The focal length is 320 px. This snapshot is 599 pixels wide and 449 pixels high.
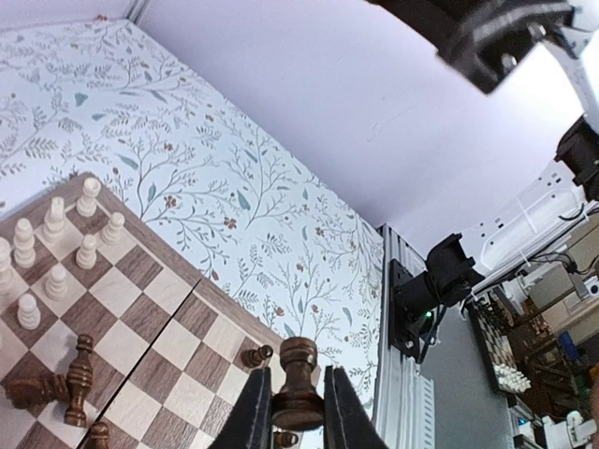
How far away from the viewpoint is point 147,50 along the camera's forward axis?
1.571 feet

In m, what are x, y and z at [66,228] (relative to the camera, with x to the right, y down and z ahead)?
(-0.174, 0.007, 0.199)

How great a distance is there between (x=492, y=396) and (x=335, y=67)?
76.7cm

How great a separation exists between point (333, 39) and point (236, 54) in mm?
190

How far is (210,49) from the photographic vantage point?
562mm

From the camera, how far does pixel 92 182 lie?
20.6 cm

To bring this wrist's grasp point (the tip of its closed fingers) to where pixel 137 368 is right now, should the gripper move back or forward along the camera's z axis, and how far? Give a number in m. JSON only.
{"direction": "forward", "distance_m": 0.084}

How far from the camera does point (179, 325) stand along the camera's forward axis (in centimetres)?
22.0

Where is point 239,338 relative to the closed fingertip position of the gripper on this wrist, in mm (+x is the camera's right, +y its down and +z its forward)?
(-48, 46, 154)

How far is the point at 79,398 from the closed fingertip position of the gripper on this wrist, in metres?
0.137

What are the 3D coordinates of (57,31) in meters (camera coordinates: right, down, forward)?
(-0.376, -0.296, 0.342)

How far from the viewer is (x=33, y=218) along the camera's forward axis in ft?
0.596

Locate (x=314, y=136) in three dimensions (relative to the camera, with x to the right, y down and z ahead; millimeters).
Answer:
(35, -165, 614)

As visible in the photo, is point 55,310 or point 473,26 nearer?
point 473,26

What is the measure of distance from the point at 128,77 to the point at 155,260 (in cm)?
32.4

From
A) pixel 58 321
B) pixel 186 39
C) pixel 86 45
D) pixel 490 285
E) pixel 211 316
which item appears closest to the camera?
pixel 58 321

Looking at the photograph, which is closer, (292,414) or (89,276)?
(292,414)

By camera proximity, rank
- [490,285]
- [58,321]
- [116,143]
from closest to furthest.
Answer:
[58,321]
[116,143]
[490,285]

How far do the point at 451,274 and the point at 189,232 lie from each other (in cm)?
35.0

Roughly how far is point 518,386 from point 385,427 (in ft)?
1.903

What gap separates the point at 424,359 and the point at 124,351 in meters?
0.444

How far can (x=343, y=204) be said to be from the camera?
60.2 cm

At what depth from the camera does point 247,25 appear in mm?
528

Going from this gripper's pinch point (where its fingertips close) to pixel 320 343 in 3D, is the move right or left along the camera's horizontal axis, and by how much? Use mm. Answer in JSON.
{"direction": "right", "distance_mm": 26}

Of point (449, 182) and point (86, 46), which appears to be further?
point (449, 182)

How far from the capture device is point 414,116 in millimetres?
558

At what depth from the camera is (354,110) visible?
57.5cm
